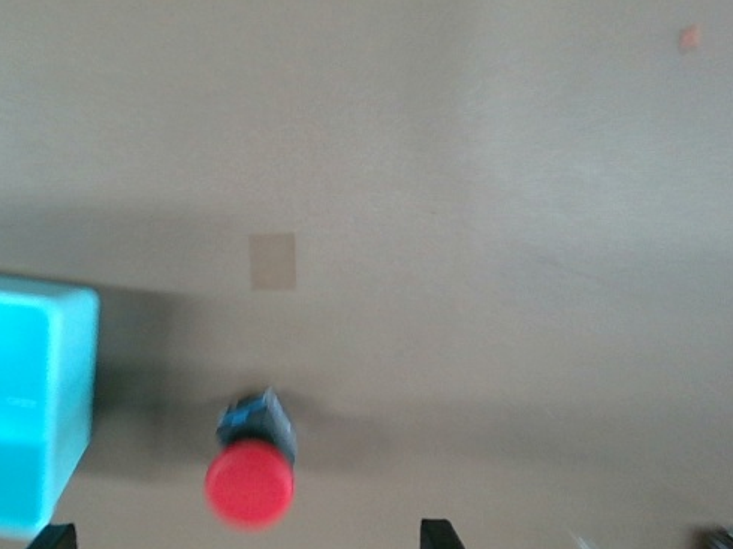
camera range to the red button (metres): 0.246
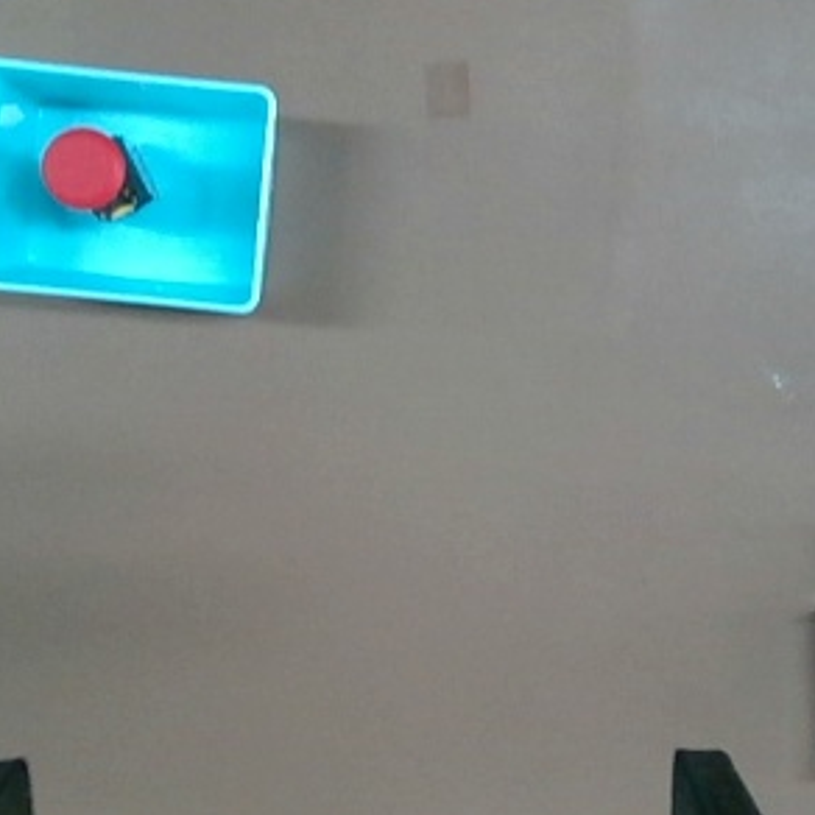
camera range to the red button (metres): 0.503
